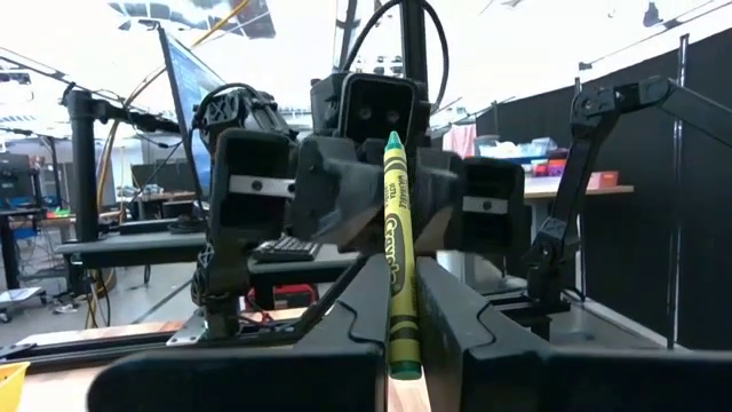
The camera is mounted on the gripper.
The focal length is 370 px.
Taking 18 ft as the threshold, is the surface at (x=60, y=24) beyond it from the camera?
no
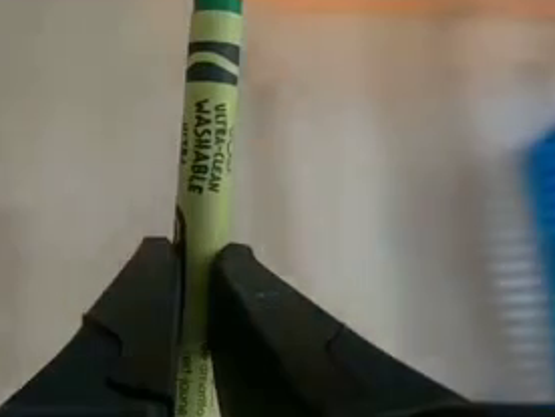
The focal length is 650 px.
Taking 0.7 ft as the threshold, is the green crayon at (x=206, y=93) beyond it from the camera?
no
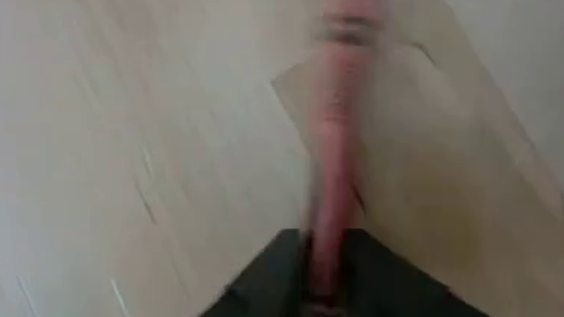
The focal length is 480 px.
Taking 0.3 ft as the threshold, is the surface at (x=114, y=213) beyond it from the camera?
yes
